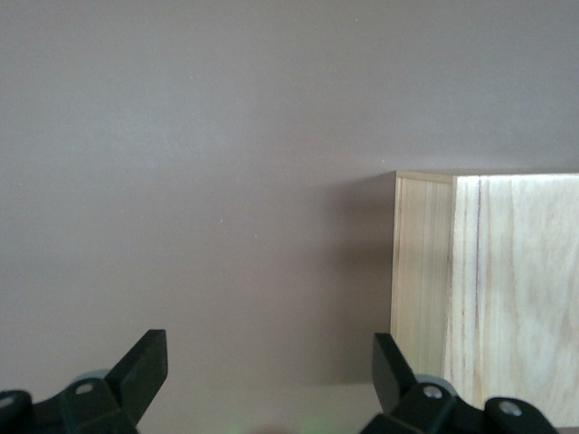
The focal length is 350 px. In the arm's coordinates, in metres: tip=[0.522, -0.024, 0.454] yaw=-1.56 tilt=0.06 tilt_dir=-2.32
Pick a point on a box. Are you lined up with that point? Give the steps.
Box: at (489, 289)
Where the gripper would land: (275, 222)
Offset right in the image ≈ 0.266 m
Offset up in the image ≈ -0.064 m
Image right, in the arm's axes = (cos(yaw), sin(yaw)) = (cos(-1.56), sin(-1.56)) = (0.011, -1.000)
Image up, in the arm's axes = (-sin(yaw), cos(yaw)) = (1.000, 0.011)
Move = offset right × image right + offset up × image up = 0.266 × (0.011, -1.000) + (-0.064) × (1.000, 0.011) = (-0.061, -0.267) m
Goal = tip + move = (0.522, -0.024) + (-0.061, -0.267) = (0.461, -0.291) m
Distance to move = √((-0.061)² + (-0.267)²) = 0.274 m
Lined up (within 0.02 m)? 0.274 ≥ 0.02, so no
